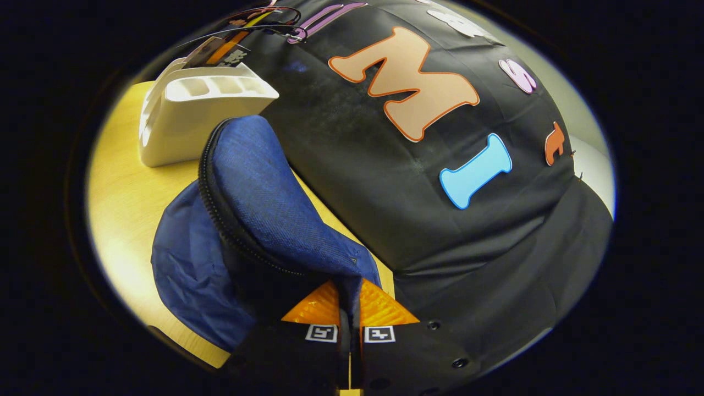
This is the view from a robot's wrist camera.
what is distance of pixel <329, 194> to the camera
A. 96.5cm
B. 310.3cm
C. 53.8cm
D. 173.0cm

C. 53.8cm

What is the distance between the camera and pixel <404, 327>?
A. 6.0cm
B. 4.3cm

A. 6.0cm

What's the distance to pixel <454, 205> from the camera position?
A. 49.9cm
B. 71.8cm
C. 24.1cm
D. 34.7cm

A. 49.9cm

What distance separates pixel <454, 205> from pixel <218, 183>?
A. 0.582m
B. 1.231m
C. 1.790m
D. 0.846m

A. 0.582m

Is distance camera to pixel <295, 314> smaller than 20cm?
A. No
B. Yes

B. Yes

